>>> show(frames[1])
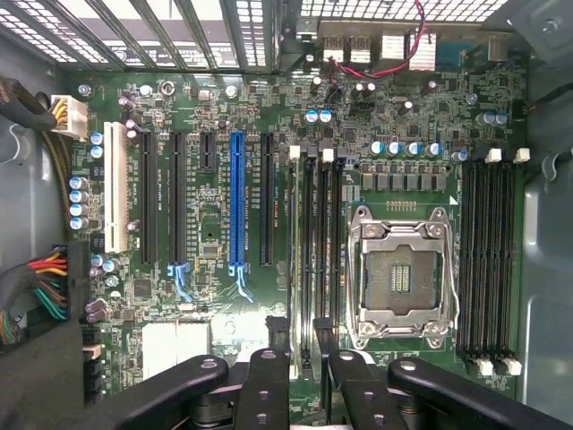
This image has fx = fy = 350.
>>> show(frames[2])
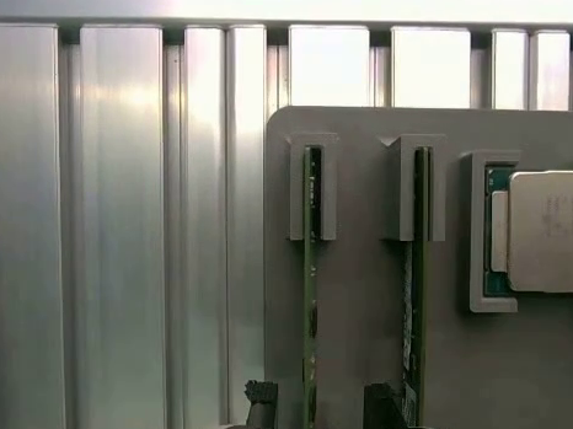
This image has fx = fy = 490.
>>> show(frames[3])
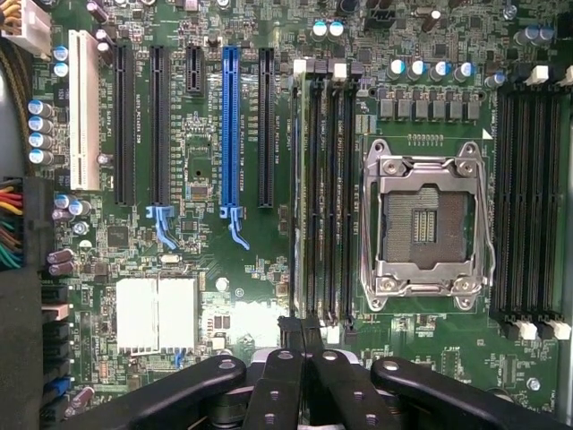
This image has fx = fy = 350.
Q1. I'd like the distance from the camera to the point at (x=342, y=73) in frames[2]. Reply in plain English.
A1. Roughly 18.9 cm.

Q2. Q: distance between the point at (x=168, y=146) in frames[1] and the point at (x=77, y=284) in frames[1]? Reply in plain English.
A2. Somewhere around 10.8 cm.

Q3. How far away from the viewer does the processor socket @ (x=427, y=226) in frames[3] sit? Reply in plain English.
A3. 21.0 cm from the camera.

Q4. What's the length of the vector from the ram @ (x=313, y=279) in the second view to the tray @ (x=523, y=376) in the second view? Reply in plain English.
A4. About 9.1 cm.

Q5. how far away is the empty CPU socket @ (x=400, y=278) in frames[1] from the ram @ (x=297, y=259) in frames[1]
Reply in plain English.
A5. roughly 7.5 cm

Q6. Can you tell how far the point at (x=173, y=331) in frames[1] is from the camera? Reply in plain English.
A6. It's 24.1 cm away.

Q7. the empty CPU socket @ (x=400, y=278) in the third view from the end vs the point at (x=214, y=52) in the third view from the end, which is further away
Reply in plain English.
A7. The empty CPU socket @ (x=400, y=278) in the third view from the end is deeper.

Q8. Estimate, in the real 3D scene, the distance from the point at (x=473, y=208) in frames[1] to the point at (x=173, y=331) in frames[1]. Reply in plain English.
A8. Best guess: 22.8 cm.

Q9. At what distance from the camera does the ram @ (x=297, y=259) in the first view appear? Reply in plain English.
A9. Roughly 24.8 cm.

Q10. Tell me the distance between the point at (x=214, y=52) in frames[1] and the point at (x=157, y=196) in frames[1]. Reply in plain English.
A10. Best guess: 10.1 cm.

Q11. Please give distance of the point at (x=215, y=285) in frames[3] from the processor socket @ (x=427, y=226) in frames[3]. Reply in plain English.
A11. Just about 13.1 cm.

